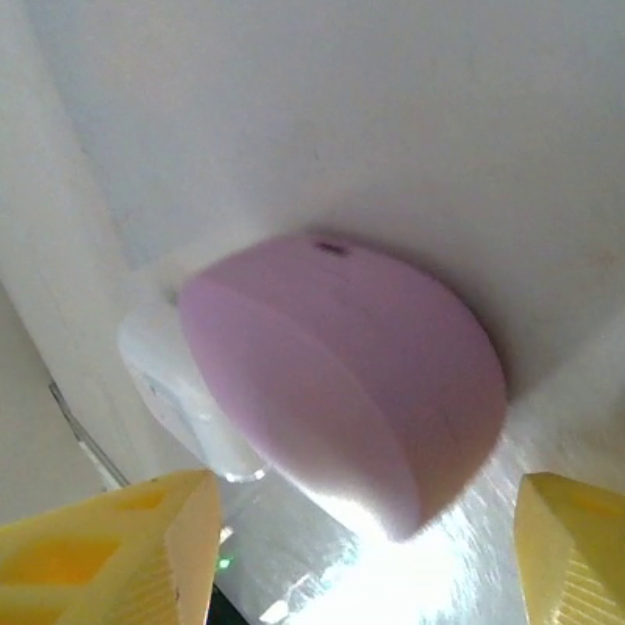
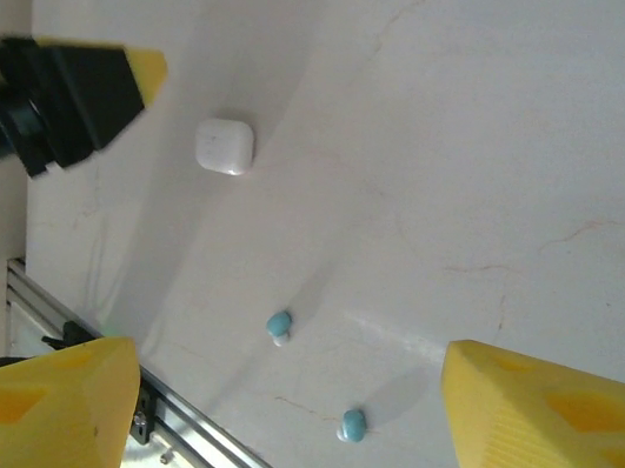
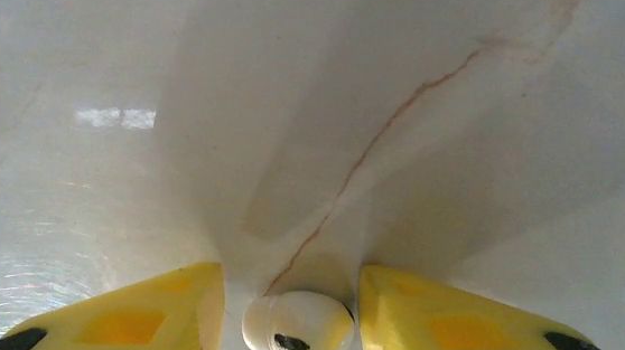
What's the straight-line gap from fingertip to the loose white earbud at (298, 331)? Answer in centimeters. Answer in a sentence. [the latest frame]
The separation between the fingertips and the loose white earbud at (298, 331) measures 1.0 cm.
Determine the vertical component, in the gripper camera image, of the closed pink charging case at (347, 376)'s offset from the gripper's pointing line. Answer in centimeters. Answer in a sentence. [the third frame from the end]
The gripper's vertical error to the closed pink charging case at (347, 376), expressed in its own frame, is 2.8 cm up.
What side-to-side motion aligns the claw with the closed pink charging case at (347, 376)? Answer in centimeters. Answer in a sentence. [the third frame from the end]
Relative to the jaws, the side-to-side position of the closed pink charging case at (347, 376) is 0.3 cm left.
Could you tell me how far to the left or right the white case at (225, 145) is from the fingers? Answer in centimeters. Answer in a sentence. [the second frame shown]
To be in line with the white case at (225, 145), the fingertips should slide 5.2 cm left.
